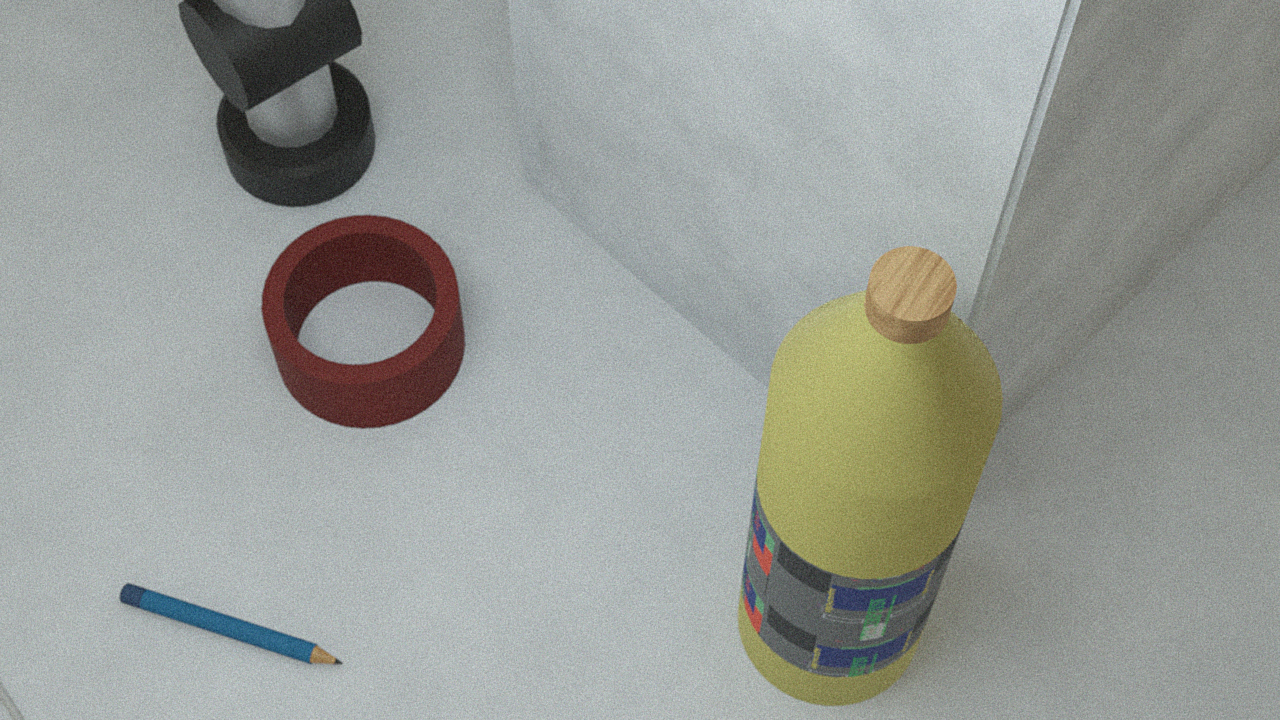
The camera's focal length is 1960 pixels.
Input: does the pen at column 225, row 625 sit further than 50 inches away from the lens
1. No
2. Yes
Output: 1.
Input: Could you estimate how far the bottle at column 864, row 481 is from the camera?
1. 16.1 inches
2. 28.1 inches
Output: 2.
Input: which is nearer, the spot at pixel column 799, row 5 or the spot at pixel column 322, row 64
1. the spot at pixel column 799, row 5
2. the spot at pixel column 322, row 64
Output: 1.
Input: From where this photo was taken, how far away is the spot at pixel column 230, row 119?
1. 26.5 inches
2. 40.8 inches
Output: 2.
